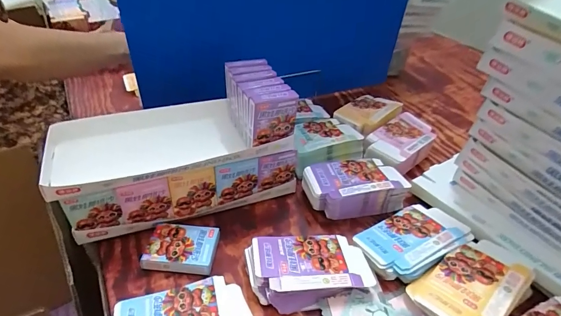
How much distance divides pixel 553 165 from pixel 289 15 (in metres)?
0.410

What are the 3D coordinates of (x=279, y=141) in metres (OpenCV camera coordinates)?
(-0.001, -0.023, 0.508)

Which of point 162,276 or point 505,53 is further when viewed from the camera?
point 162,276

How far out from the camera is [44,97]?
2.543 ft

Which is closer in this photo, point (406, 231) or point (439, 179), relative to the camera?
point (406, 231)

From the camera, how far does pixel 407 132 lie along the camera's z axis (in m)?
0.662

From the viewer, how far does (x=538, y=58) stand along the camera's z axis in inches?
15.05

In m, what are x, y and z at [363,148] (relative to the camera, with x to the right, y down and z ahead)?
(0.153, -0.017, 0.642)

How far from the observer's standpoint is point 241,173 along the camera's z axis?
520 mm

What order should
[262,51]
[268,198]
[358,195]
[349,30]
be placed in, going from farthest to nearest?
[262,51] > [349,30] > [268,198] > [358,195]

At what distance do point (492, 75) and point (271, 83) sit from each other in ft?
0.961

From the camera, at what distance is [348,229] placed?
0.528m

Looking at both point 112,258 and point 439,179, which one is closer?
point 112,258

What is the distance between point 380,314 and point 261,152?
261mm

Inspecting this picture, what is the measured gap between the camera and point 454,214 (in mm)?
526

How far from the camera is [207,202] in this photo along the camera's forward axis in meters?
0.528

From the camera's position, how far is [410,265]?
1.475 feet

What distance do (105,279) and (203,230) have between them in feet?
0.455

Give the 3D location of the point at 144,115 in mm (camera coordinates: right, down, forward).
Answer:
(-219, -69, 560)

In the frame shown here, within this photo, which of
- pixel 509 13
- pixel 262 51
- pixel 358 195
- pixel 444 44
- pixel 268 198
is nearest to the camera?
pixel 509 13

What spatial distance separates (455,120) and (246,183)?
0.539m

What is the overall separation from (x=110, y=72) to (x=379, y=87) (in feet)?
2.354

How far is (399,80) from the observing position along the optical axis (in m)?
0.937
